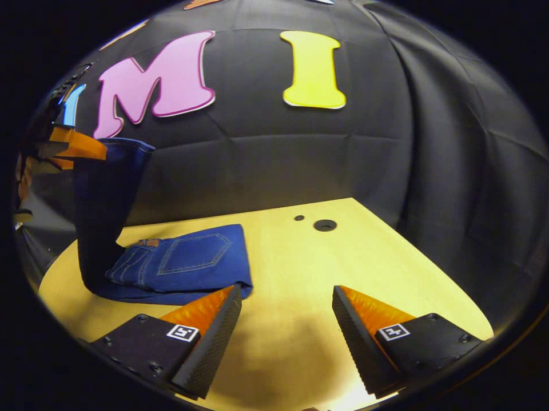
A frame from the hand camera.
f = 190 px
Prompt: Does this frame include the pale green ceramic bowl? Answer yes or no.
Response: no

Prompt: How far is the jeans from me, looking through this camera? Tell me briefly.
Response: Estimated at 25.6 centimetres.

Prompt: The spot at pixel 331,192 — depth? Tell me briefly.
Response: Maybe 48.6 centimetres.

Prompt: What's the distance between the spot at pixel 221,86 and the spot at pixel 411,135? Tell me briefly.
Response: Best guess: 56.6 centimetres.

Prompt: Say which is more distant from the camera: the spot at pixel 358,86 or the wooden table located at 349,257. Tell me briefly.
Response: Farther: the spot at pixel 358,86

